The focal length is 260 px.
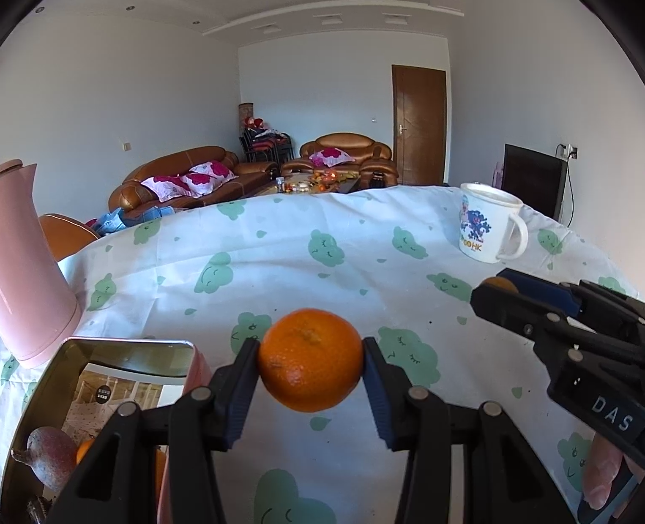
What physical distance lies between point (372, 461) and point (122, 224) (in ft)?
4.393

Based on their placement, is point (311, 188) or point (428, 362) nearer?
point (428, 362)

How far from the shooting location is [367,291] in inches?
10.25

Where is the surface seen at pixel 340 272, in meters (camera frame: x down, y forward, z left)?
(0.012, 0.294, -0.020)

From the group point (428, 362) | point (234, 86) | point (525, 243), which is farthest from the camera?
point (234, 86)

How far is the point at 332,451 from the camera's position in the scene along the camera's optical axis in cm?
12.3

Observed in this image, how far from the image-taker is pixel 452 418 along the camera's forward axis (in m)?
0.064

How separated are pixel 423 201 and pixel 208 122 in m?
3.815

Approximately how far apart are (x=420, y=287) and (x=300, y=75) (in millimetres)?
4457

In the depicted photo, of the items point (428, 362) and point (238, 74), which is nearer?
point (428, 362)

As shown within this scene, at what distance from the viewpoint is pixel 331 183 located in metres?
1.989

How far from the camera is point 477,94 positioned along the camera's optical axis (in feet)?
7.368

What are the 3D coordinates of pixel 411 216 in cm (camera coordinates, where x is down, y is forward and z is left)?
(-7.1, 37.8, -13.7)

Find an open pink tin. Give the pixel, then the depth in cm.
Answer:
(106, 370), 15.1 cm

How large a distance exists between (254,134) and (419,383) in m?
4.216

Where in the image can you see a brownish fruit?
[47,454]

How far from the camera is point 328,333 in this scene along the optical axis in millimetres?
101

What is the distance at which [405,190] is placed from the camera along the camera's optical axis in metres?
0.407

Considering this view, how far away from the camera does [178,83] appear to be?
235.5 centimetres
